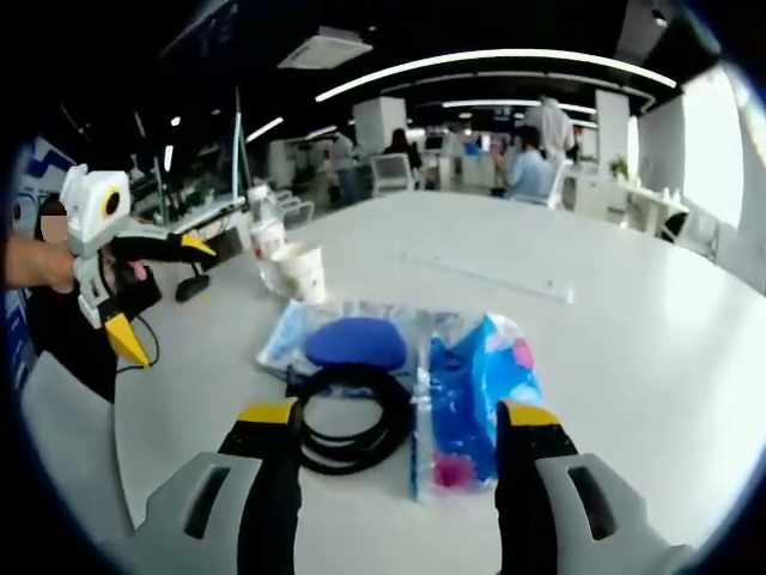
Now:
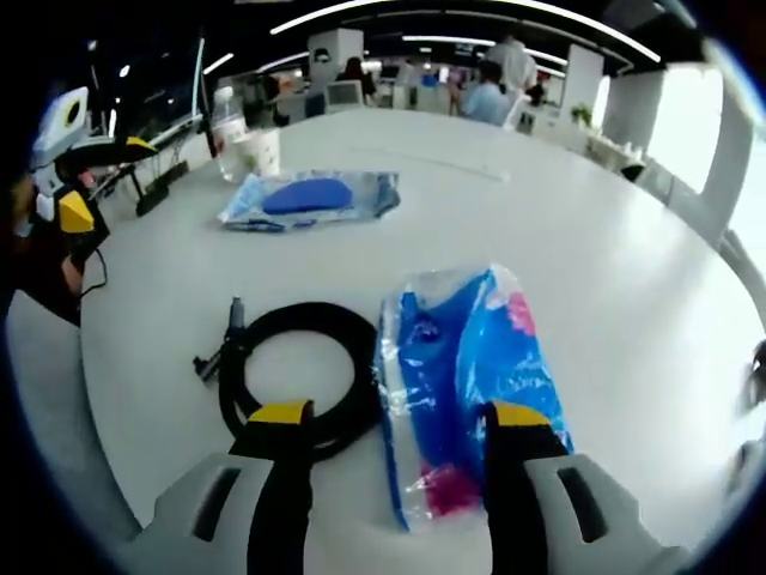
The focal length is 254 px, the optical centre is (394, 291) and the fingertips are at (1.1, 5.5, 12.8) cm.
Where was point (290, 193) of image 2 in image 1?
[336, 337]
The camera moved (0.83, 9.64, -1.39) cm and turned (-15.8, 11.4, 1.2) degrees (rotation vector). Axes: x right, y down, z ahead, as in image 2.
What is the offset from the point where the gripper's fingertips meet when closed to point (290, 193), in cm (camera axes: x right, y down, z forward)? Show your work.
Same point in image 1: (336, 337)
Lens distortion: too large to triangulate
Depth ~ 27.1 cm
Right of the camera ~ -12.6 cm
Down from the camera ~ -11.8 cm
From the fingertips = (right, down, depth) - fingertips = (-12.6, -11.8, 27.1) - (1.1, 5.5, 12.8) = (-13.7, -17.3, 14.3) cm
Between the fingers? no
